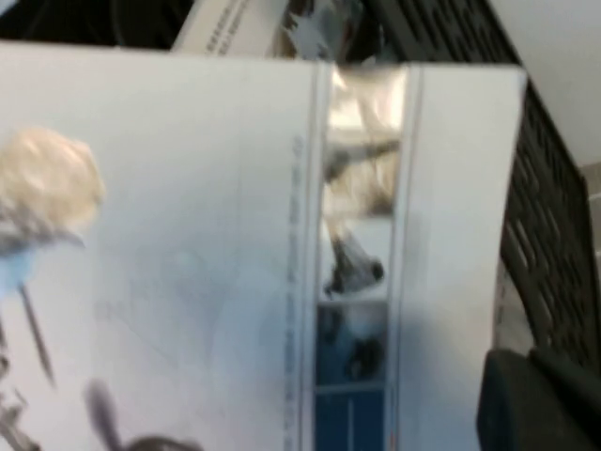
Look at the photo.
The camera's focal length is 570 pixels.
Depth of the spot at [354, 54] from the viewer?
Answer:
Somewhere near 242 millimeters.
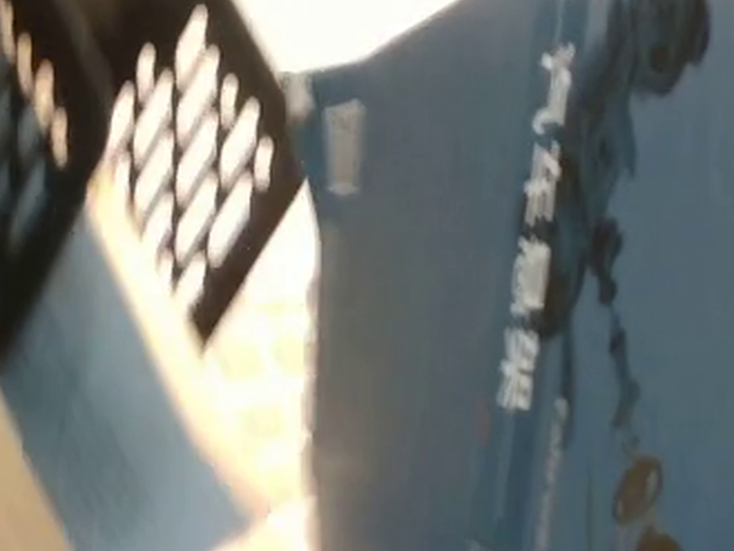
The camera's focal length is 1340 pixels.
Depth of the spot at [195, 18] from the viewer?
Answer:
Somewhere near 492 millimeters.
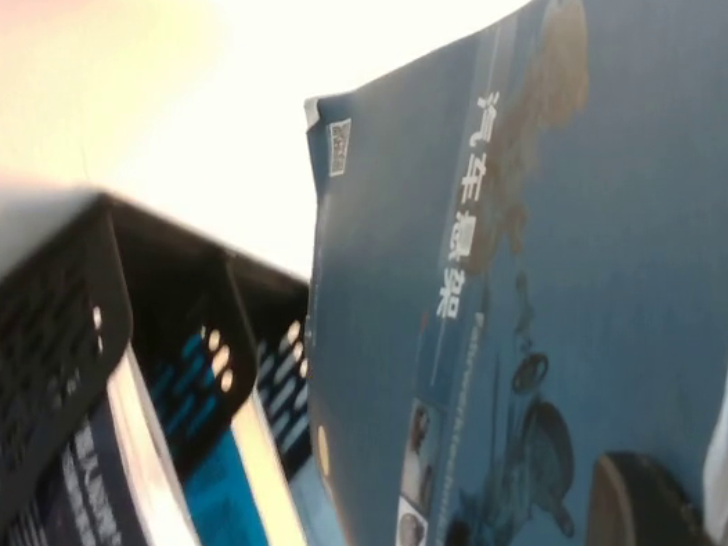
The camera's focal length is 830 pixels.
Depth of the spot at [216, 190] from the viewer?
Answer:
Somewhere near 472 millimeters.
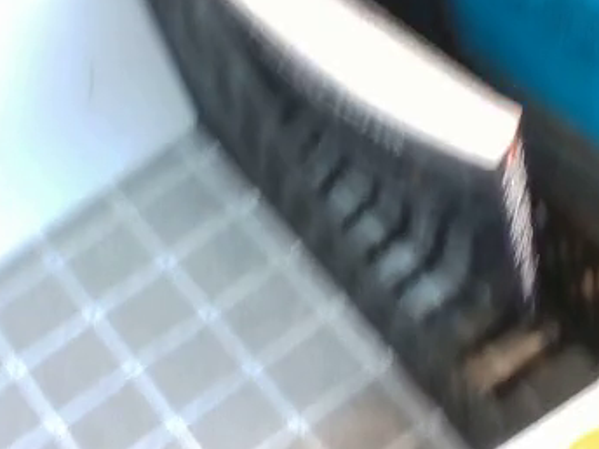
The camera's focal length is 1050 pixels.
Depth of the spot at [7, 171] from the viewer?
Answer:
Somewhere near 553 millimeters.
